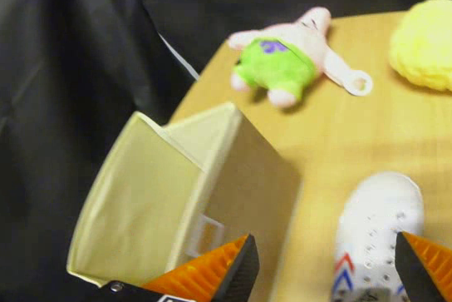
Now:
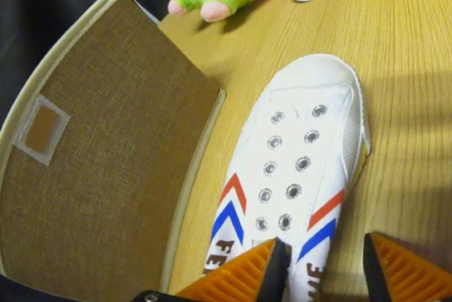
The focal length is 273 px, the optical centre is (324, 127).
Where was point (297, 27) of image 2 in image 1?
[356, 122]
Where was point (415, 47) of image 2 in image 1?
[451, 154]
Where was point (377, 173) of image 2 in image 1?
hidden
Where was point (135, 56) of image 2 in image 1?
[253, 164]
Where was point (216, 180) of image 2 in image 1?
[317, 251]
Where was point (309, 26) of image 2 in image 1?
[367, 123]
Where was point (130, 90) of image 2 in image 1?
[252, 191]
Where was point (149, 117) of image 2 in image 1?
[264, 208]
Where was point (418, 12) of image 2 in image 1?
out of view
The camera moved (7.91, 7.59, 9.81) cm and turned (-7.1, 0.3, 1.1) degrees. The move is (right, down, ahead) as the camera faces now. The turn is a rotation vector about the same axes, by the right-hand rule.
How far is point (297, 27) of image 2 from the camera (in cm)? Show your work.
In image 1: (356, 122)
Lens distortion: too large to triangulate
Estimated depth ≈ 30.8 cm
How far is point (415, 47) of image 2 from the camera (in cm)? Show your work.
In image 1: (451, 154)
Lens distortion: too large to triangulate
Estimated depth ≈ 21.8 cm
